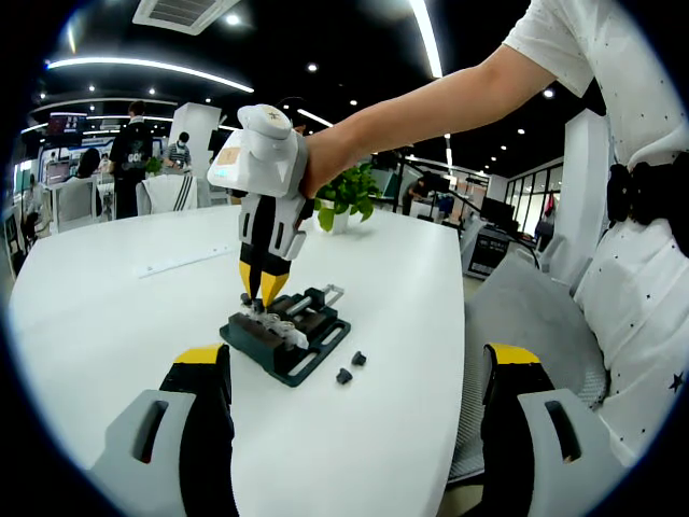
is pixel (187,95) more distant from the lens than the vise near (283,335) yes
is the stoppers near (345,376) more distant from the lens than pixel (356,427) yes
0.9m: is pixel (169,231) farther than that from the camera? no
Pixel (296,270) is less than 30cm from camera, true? no
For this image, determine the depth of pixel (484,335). 33.1cm
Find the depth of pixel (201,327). 25.7cm
